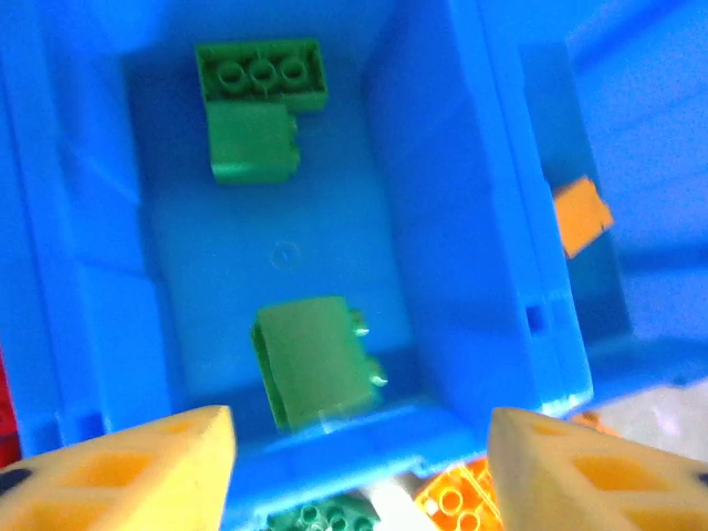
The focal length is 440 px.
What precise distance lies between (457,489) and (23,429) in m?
0.203

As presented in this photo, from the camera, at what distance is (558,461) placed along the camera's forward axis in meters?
0.066

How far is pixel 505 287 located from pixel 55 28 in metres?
0.171

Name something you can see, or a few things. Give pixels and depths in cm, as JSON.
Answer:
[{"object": "blue plastic tray", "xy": [443, 199], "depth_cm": 18.9}]

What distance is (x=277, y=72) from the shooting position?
0.228 metres

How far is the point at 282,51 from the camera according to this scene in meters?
0.227

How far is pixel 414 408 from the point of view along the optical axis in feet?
0.772

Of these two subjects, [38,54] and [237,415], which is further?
[237,415]

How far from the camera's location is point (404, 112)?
0.208 meters

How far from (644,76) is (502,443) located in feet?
0.849

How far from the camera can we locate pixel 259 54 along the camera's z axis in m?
0.224

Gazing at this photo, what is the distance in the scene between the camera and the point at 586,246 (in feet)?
0.939

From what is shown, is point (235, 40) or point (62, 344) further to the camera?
point (235, 40)

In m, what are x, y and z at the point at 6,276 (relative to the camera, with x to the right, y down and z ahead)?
(-0.094, 0.003, 0.116)

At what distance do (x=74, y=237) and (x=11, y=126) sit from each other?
0.034 m

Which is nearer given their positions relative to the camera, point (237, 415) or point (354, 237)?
point (237, 415)

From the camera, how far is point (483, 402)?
0.186m

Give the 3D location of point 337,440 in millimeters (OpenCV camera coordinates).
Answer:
(-8, 86, 213)
